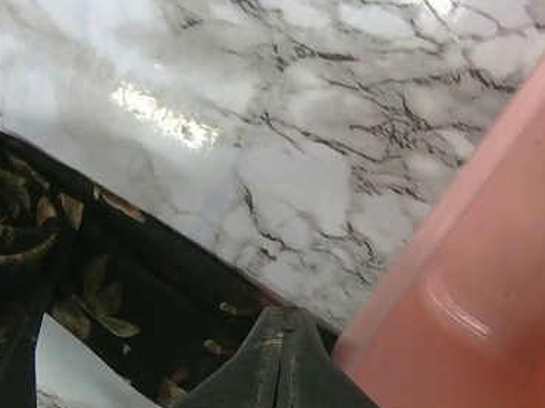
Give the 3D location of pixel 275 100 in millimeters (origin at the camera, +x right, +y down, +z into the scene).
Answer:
(1, -35, 200)

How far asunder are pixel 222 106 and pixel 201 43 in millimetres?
22

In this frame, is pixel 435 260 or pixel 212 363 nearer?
pixel 435 260

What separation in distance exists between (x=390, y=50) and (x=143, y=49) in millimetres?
88

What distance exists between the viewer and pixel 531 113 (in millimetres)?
97

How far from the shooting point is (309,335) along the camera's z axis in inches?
4.69

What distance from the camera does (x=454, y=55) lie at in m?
0.177

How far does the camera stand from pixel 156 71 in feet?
0.699

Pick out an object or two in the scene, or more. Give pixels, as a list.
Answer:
- flat tie (116, 303)

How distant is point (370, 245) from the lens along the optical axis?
0.200 m

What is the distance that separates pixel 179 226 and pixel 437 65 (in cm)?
11.1

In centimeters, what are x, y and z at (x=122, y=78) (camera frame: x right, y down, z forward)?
(-5.4, -4.6, 21.8)

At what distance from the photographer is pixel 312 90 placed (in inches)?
7.67

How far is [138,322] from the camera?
22.8 centimetres

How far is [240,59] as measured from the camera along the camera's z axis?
0.659 ft

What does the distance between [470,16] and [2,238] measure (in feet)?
0.528

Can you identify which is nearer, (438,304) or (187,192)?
(438,304)

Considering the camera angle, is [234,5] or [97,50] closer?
[234,5]
